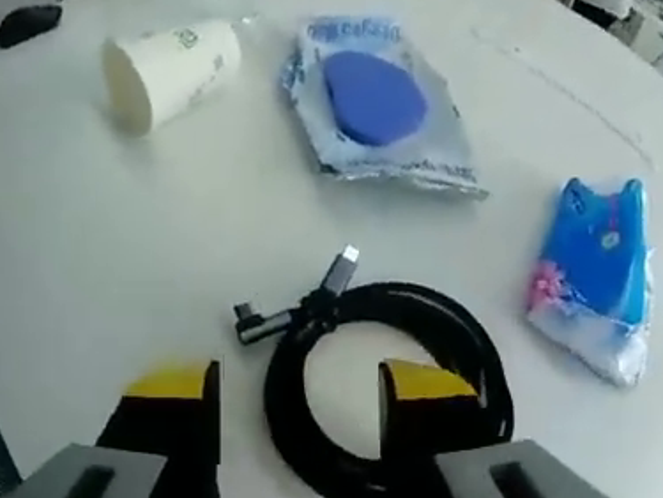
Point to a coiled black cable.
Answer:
(487, 364)

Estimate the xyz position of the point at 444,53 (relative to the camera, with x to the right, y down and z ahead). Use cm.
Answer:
(12.4, -20.1, 34.3)

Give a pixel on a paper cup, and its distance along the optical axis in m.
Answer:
(167, 75), 0.190 m

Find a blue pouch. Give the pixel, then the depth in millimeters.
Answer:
(596, 272), 188 millimeters

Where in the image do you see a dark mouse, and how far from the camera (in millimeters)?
[29, 20], 273 millimeters

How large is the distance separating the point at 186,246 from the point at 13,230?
0.385ft

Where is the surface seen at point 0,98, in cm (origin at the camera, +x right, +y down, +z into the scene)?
(-30.9, -13.2, 22.5)

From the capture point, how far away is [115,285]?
0.535 feet

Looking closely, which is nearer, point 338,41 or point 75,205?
point 75,205

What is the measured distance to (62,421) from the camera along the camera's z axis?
12.2 cm

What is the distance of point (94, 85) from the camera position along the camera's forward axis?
24.6cm

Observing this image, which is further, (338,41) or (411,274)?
(338,41)

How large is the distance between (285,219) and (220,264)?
43 millimetres

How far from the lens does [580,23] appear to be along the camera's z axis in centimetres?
58.9

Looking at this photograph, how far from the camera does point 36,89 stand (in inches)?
9.33

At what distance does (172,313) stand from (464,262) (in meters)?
0.15

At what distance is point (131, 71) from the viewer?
0.18 meters

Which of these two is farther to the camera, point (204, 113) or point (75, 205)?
point (204, 113)

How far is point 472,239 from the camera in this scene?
211 mm

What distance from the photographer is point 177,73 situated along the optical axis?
19.6 cm

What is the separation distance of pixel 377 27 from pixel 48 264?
0.33m

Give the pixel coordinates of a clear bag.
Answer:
(379,119)
